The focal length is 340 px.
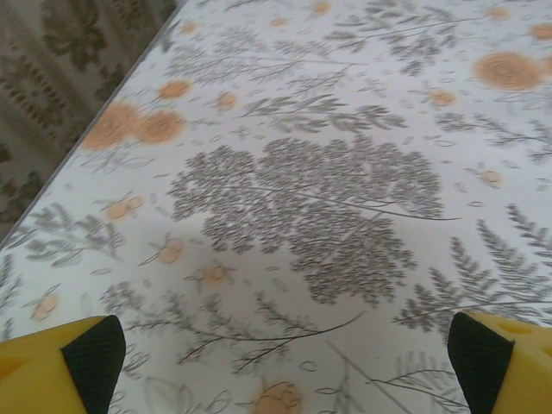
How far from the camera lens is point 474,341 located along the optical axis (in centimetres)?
8.1

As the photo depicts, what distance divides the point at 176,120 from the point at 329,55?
12.5 cm

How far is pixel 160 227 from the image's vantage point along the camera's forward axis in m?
0.194

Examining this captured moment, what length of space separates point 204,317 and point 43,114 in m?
0.236

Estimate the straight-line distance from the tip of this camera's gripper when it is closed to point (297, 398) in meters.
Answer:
0.067

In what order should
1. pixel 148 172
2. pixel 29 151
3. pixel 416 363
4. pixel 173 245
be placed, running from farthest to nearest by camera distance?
pixel 29 151 → pixel 148 172 → pixel 173 245 → pixel 416 363

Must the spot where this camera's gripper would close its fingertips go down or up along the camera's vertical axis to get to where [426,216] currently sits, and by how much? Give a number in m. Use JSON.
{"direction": "up", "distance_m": 0.029}

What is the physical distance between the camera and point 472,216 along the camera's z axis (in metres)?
0.175

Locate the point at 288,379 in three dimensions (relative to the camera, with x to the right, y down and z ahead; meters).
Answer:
(0.004, 0.075, 0.145)

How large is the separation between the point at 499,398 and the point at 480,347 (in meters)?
0.011

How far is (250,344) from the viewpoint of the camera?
15.5 centimetres

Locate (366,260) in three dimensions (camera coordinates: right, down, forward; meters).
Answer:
(0.044, 0.026, 0.170)

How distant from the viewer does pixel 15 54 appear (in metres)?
0.252

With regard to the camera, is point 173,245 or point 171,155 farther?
point 171,155

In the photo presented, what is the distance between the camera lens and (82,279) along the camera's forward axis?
0.597ft

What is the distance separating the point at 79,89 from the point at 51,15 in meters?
0.059

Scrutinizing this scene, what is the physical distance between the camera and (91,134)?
0.240 m

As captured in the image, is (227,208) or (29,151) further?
(29,151)

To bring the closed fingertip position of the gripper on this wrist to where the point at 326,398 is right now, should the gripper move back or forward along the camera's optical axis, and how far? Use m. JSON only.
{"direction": "forward", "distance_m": 0.046}

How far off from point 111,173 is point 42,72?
13.1 cm

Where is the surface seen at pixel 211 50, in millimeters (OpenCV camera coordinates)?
(-56, -130, 277)

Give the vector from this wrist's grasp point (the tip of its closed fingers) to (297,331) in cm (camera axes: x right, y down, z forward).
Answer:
(0.7, 2.3, 6.2)

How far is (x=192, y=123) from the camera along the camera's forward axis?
0.769 ft

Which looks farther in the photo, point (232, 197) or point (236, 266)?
point (232, 197)

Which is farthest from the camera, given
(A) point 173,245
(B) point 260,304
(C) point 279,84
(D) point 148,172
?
(C) point 279,84

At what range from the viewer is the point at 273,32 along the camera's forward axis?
280 mm

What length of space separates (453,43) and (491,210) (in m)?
0.143
